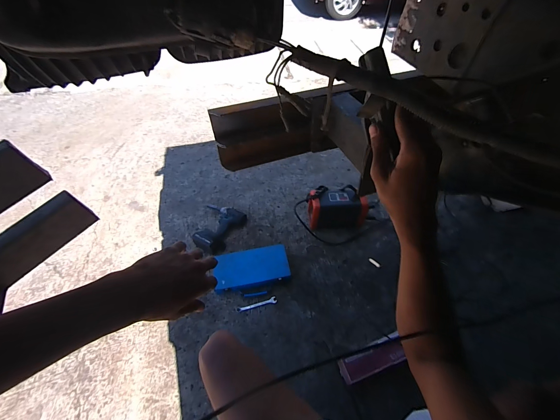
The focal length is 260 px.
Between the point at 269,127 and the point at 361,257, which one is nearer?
the point at 269,127

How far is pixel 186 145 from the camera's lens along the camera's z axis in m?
1.592

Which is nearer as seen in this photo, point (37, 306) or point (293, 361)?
point (37, 306)

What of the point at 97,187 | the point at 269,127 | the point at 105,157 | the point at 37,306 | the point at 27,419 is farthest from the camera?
the point at 105,157

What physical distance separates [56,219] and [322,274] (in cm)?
87.9

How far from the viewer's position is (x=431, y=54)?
0.365 meters

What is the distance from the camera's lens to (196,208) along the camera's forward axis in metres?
1.245

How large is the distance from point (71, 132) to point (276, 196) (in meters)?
1.429

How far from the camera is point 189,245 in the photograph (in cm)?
112.0

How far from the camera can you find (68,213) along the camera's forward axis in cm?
31.6

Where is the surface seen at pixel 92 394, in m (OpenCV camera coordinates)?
(-0.561, 0.551, 0.772)

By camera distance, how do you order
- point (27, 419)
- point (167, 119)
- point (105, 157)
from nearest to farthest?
point (27, 419) < point (105, 157) < point (167, 119)

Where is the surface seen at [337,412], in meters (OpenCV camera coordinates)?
(0.167, 0.590, 0.752)

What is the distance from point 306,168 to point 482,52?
1102mm

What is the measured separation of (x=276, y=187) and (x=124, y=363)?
0.926 m

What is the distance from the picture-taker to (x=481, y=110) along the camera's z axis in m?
0.316

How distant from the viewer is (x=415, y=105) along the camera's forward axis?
221 millimetres

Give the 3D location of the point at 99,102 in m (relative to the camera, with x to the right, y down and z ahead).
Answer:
(-1.390, -0.827, 1.987)

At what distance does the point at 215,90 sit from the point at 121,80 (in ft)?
2.483

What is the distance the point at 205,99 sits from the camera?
2.270 metres

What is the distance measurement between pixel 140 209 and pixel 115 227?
0.431 ft

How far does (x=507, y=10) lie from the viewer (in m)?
0.274
